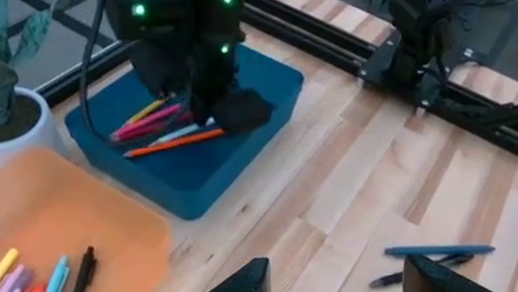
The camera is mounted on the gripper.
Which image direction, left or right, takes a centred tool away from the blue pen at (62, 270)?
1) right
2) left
1) right
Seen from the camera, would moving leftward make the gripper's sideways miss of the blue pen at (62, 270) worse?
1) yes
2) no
2) no
